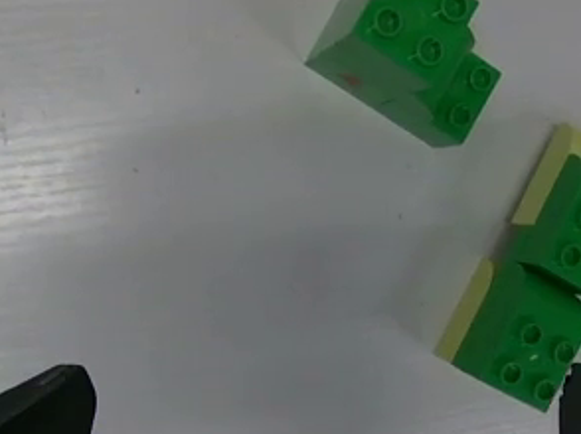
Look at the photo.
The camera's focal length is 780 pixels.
| viewer distance to the green legos @ (412,42) | 249 millimeters. |
| viewer distance to point (459,225) | 325 millimeters. |
| viewer distance to point (113,115) | 295 millimeters. |
| viewer distance to point (255,259) | 308 millimeters. |
| viewer distance to point (196,332) | 304 millimeters. |
| viewer distance to point (443,379) | 326 millimeters. |
| camera depth of point (536,66) | 329 millimeters. |
